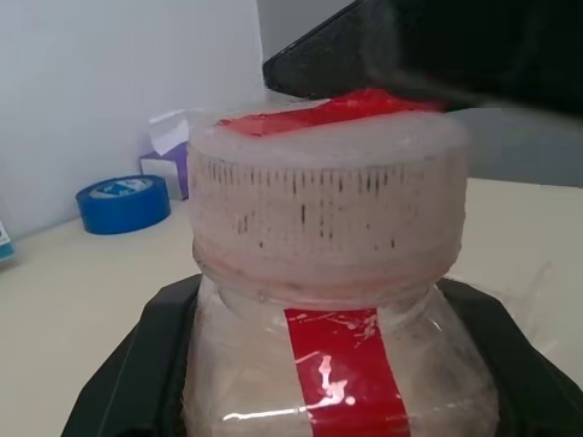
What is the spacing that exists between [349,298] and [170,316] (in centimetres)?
2.9

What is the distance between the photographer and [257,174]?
0.186 feet

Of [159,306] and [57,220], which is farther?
[57,220]

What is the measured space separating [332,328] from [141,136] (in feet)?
2.296

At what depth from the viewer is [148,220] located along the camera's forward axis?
599 mm

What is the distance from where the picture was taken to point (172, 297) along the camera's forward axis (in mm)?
76

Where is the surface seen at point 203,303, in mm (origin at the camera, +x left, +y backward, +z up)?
(13, -72, -13)

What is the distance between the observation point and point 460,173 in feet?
0.206

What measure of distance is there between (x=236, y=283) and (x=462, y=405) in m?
0.033

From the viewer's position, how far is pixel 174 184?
68.0 cm

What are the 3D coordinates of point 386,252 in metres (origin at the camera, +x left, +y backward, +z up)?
(-0.012, -0.059, -0.004)

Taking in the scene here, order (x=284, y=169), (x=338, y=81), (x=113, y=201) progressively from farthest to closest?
(x=113, y=201) → (x=338, y=81) → (x=284, y=169)

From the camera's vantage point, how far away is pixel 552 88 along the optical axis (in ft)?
0.268

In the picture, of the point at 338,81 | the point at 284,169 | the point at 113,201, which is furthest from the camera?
the point at 113,201

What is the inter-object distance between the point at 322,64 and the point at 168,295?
4.6 cm

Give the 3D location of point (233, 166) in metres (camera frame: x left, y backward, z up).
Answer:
(0.007, -0.057, 0.006)

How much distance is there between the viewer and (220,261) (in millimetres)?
63

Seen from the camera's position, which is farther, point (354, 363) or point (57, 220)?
point (57, 220)

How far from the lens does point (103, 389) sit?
6.3cm

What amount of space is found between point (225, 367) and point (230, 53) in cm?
81.2

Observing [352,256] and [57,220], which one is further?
[57,220]

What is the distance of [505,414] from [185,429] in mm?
42

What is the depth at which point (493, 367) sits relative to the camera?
0.212ft
